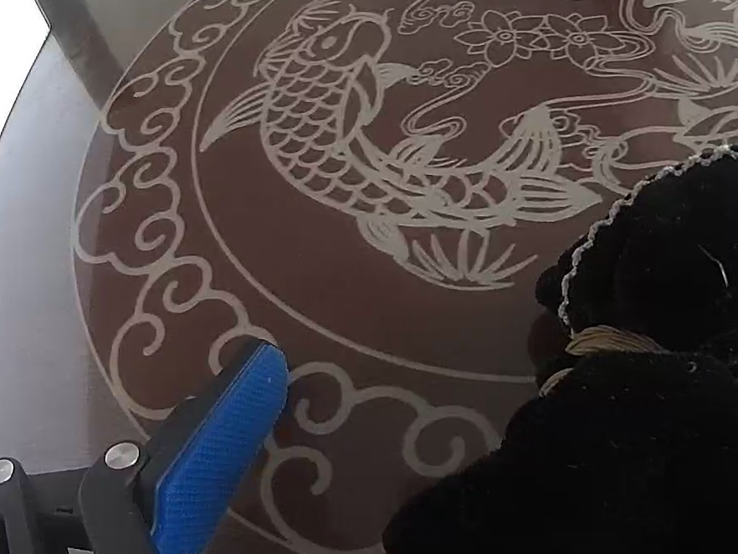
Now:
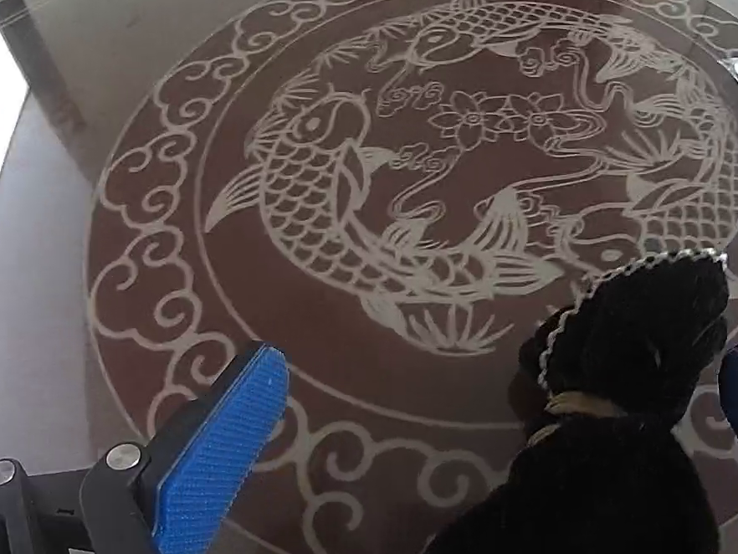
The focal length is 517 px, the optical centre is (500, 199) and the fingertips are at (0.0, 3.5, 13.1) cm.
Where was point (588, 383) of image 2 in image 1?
[623, 315]
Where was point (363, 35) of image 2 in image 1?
out of view
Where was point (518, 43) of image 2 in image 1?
out of view
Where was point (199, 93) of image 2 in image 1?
[215, 20]
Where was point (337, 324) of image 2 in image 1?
[328, 249]
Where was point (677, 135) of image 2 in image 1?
[735, 63]
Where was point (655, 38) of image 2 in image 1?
out of view
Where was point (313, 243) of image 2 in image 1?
[312, 161]
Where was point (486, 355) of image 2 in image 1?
[501, 290]
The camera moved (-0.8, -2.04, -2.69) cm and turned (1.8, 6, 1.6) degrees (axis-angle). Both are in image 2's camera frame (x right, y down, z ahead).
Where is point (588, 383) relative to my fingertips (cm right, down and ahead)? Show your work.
Match in image 1: (623, 315)
Lens distortion: too large to triangulate
Depth ≈ 11.0 cm
Right of the camera ≈ 2.0 cm
Down from the camera ≈ 4.2 cm
From the fingertips = (right, down, depth) - fingertips = (2.0, 4.2, 11.0) - (0.0, 3.5, 13.1) = (2.0, 0.7, -2.1) cm
Would the fingertips close on that exact spot? yes
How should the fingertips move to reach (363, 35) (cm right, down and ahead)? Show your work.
Match in image 1: out of view, so can't triangulate
Depth ≈ 24.3 cm
Right of the camera ≈ -6.8 cm
Down from the camera ≈ -8.2 cm
From the fingertips = (right, down, depth) - fingertips = (-6.8, -8.2, 24.3) - (0.0, 3.5, 13.1) = (-6.8, -11.7, 11.2) cm
Would the fingertips close on that exact spot? no
